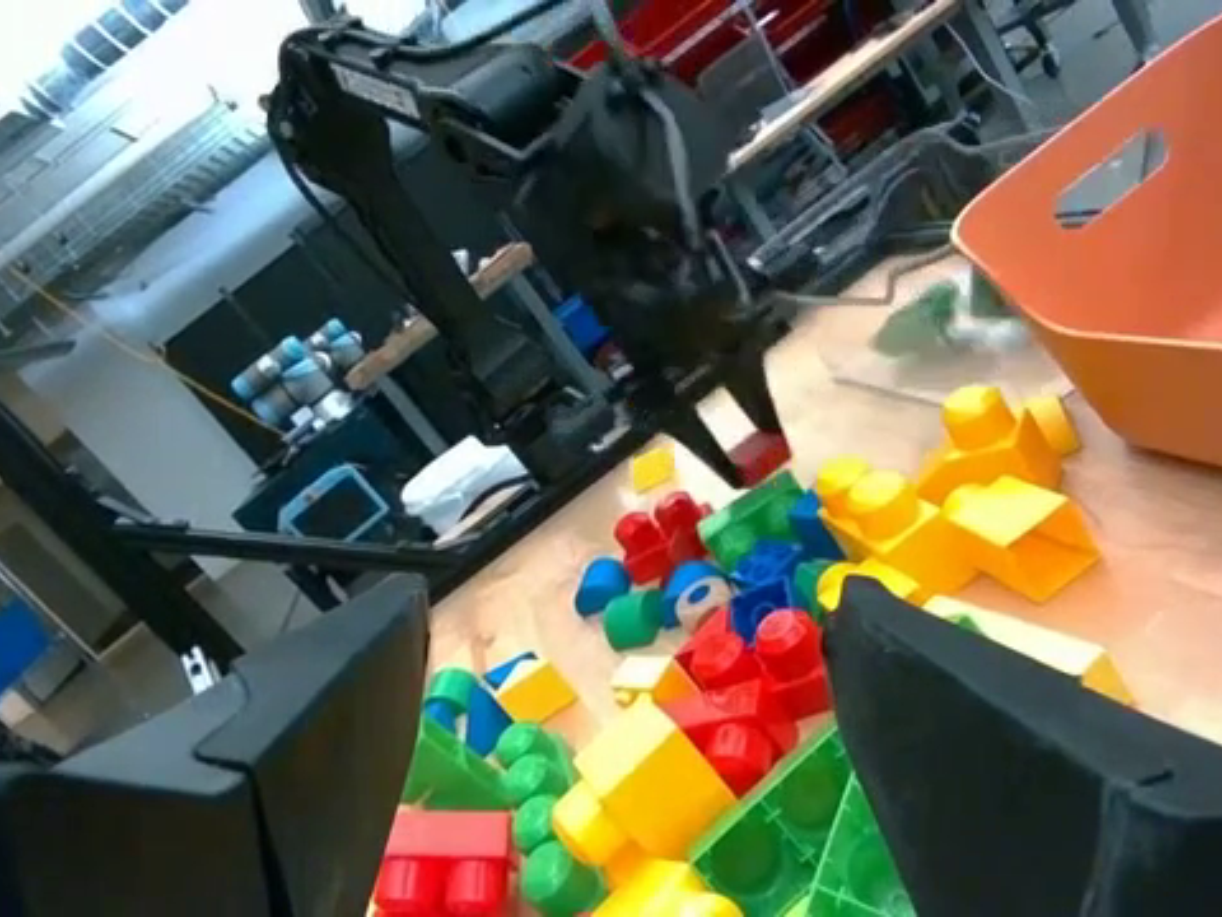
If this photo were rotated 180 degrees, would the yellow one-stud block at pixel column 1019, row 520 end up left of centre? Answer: yes
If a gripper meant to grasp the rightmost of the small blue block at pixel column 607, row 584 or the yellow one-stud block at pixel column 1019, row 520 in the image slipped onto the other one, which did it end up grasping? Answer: the small blue block
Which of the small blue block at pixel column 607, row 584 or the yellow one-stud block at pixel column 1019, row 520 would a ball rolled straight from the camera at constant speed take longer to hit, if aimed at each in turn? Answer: the small blue block
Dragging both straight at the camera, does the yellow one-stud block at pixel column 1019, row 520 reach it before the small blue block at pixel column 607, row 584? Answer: yes
